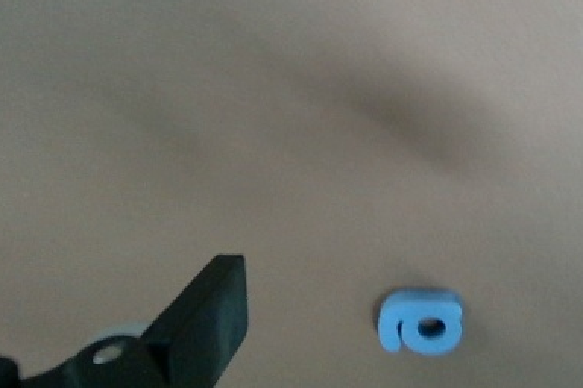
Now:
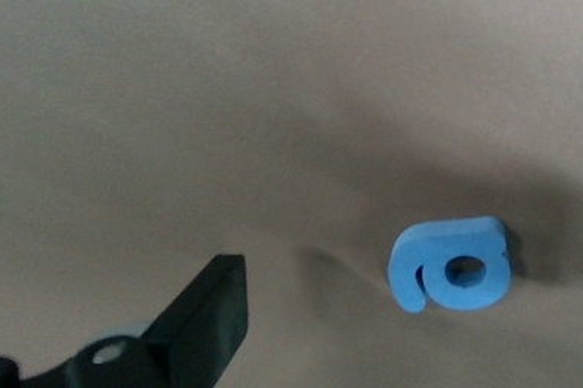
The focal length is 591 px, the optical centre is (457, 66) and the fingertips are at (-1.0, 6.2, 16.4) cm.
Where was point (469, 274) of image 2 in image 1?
[434, 331]
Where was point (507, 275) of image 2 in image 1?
[459, 333]
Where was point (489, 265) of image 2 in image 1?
[449, 326]
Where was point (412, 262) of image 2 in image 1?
[394, 317]
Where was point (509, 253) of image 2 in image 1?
[463, 319]
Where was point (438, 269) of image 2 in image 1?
[412, 324]
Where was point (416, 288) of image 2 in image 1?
[396, 335]
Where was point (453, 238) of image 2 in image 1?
[425, 304]
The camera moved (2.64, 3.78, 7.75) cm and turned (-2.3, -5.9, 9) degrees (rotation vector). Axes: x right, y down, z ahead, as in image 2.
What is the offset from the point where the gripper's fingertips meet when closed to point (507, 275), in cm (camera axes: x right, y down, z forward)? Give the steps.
In image 1: (459, 333)
Lens distortion: small
Without the rotation = (459, 333) rotated by (2.3, 5.9, -9) degrees = (559, 299)
Shift in x = 559 - 507 = 52 px
Pixels from centre = 559 - 457 = 102 px
Depth = (focal length · move right - pixels from centre · move ahead) / shift = (591 · 2.64 - 102 · 7.75) / 52 = (1560.24 - 790.5) / 52 = 769.74 / 52 = 14.8 cm
Right of the camera = (x - centre x) · depth / focal length = (507 - 457) · 14.8 / 591 = 1.3 cm
Down from the camera = (y - centre y) · depth / focal length = (275 - 66) · 14.8 / 591 = 5.2 cm
Offset = (right, down, depth) - fingertips = (1.3, 5.2, 14.8) - (-1.0, 6.2, 16.4) = (2.3, -1.0, -1.6) cm
If I closed now, would that point be between the fingertips? maybe
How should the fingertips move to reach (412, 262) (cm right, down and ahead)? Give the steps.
In image 1: (394, 317)
Lens distortion: small
Without the rotation = (394, 317) rotated by (2.3, 5.9, -9) degrees = (493, 291)
Shift in x = 493 - 412 = 81 px
Pixels from centre = 493 - 457 = 36 px
Depth = (focal length · move right - pixels from centre · move ahead) / shift = (591 · 2.64 - 36 · 7.75) / 81 = (1560.24 - 279) / 81 = 1281.24 / 81 = 15.8 cm
Right of the camera = (x - centre x) · depth / focal length = (412 - 457) · 15.8 / 591 = -1.2 cm
Down from the camera = (y - centre y) · depth / focal length = (262 - 66) · 15.8 / 591 = 5.2 cm
Offset = (right, down, depth) - fingertips = (-1.2, 5.2, 15.8) - (-1.0, 6.2, 16.4) = (-0.2, -1.0, -0.6) cm
If I closed now, would that point be between the fingertips? maybe
